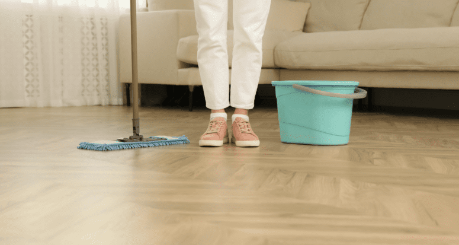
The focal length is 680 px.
- How far does the camera sit from the teal plastic bucket at [316, 110] in cm?
- 274 centimetres
- Who's farther from the camera here, point [385, 44] or the bucket rim at [315, 82]?
- point [385, 44]
- Depth to the mop head at [131, 145], please. Give it in cm.
- 262 centimetres
- the camera and point [434, 78] more than 200 centimetres apart? Yes or no?
- yes
- What's the camera depth reading for the gray handle grip at [333, 94] in cm?
- 269 centimetres
- how far away is the pink sneaker at [215, 133] from the camera in this shot
Give it in cm.
- 272 centimetres
- how far the gray handle grip at [333, 94] from the bucket rim at [315, 82]
Give it in cm.
- 8 centimetres
